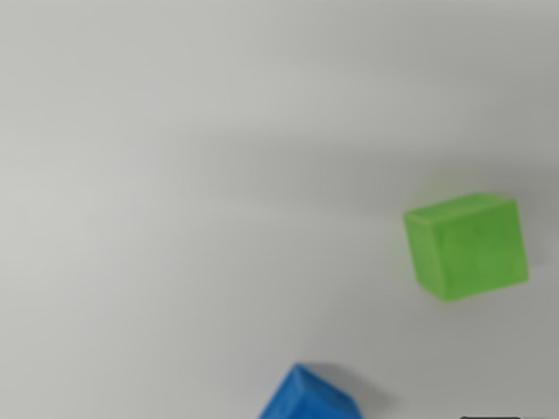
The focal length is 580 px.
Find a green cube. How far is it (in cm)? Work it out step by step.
Location: (467, 246)
Edges: (412, 259), (520, 232)
Apparent size = sqrt((520 - 412)^2 + (259 - 232)^2) = 111 px
Actual size ≈ 7.0 cm
Depth = focal length * actual size / apparent size = 580 * 7.0 / 111 = 36.6 cm
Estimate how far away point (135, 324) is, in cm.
42.9
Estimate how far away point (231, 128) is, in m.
0.40
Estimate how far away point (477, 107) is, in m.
0.40
